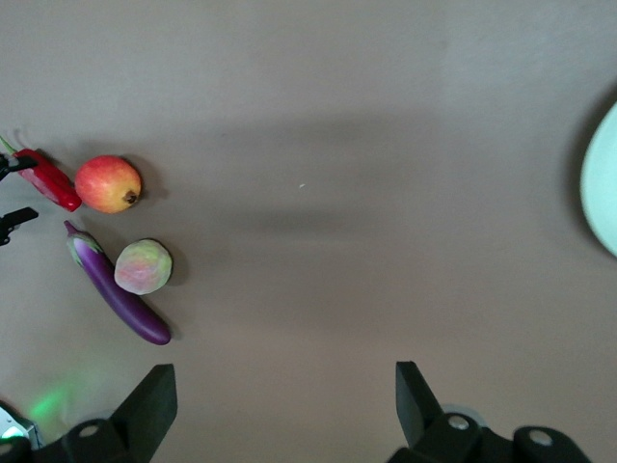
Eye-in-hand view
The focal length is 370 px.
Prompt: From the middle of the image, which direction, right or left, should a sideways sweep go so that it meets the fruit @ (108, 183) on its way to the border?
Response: left

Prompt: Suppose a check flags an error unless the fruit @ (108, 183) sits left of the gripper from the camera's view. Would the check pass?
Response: yes

